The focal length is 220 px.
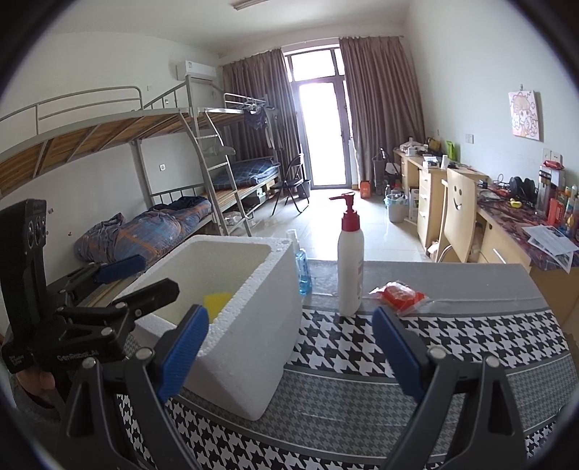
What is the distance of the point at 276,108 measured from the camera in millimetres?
3200

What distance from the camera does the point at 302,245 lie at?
2.164m

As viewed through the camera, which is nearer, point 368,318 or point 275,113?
point 368,318

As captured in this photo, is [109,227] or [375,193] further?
[375,193]

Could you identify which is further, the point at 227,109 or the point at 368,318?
the point at 227,109

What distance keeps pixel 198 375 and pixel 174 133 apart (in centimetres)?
324.8

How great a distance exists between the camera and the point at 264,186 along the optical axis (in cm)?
331.5

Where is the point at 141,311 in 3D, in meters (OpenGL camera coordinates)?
(-0.096, -0.042, -0.116)

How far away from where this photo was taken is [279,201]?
3485 mm

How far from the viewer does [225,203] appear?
89.04 inches

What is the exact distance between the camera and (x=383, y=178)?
2880 millimetres

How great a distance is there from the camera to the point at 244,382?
0.569 feet

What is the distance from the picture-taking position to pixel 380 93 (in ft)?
8.677

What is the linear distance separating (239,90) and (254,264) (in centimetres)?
415.1

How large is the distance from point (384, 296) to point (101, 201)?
8.268 ft

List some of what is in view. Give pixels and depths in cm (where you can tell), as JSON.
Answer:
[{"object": "white pump bottle", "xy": [350, 263], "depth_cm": 30.2}, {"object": "foam box", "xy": [253, 343], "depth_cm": 19.1}, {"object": "red packet", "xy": [401, 293], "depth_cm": 33.5}, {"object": "yellow net", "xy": [217, 301]}, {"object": "small blue bottle", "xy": [302, 271]}, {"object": "table", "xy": [434, 339], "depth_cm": 26.2}]

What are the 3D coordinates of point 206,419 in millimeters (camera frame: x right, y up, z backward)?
(-109, -225, -206)

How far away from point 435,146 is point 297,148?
2.191 m
